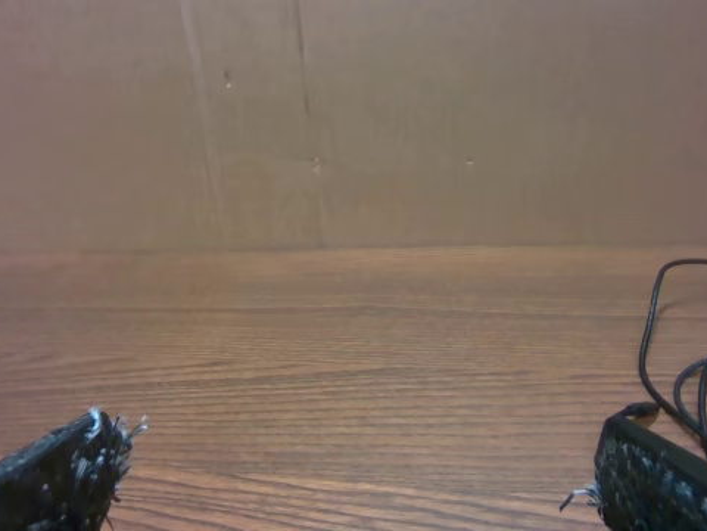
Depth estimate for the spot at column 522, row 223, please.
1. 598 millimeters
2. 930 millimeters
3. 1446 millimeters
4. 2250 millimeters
1
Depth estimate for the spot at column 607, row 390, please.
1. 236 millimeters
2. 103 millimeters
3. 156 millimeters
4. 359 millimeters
4
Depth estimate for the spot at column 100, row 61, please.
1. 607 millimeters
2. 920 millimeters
1
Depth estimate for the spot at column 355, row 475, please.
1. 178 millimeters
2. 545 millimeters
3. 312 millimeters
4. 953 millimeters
3
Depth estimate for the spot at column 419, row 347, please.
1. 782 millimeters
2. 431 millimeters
2
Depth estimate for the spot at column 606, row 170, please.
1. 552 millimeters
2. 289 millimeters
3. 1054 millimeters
1
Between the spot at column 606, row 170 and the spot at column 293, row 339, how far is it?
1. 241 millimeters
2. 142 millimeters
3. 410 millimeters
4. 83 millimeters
3
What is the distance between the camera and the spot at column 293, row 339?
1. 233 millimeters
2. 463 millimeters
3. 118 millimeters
2
